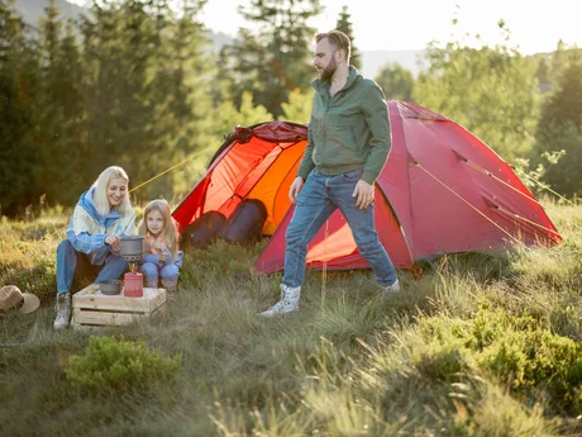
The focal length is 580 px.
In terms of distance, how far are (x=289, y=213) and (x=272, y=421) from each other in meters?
3.07

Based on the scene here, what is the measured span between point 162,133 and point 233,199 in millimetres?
19603

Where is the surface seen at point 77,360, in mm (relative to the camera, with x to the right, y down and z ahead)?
(-1183, 786, 3199)

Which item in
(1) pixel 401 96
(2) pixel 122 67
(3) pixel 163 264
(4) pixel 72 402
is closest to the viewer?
(4) pixel 72 402

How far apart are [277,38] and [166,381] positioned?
2685 centimetres

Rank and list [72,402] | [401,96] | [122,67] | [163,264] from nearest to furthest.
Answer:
1. [72,402]
2. [163,264]
3. [122,67]
4. [401,96]

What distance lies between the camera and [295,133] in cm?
600

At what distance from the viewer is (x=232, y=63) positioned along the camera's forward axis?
97.1 ft

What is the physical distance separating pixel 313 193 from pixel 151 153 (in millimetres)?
23067

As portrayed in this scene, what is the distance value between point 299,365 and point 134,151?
23837mm

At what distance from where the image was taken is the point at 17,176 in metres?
21.6

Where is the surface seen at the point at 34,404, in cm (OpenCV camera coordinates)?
(-136, 99, 307)

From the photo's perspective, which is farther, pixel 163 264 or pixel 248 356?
pixel 163 264

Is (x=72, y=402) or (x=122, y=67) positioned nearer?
(x=72, y=402)

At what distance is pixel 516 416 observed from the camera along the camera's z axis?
2580mm

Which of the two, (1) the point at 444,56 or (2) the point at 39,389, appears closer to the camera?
(2) the point at 39,389

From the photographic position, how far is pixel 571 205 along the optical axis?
10.5 m

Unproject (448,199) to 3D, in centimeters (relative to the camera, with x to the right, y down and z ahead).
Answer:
(151, -18, 561)

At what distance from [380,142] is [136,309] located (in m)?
2.10

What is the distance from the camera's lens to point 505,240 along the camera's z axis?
5675 mm

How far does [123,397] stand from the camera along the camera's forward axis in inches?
119

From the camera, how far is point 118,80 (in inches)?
994

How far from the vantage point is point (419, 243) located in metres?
5.37
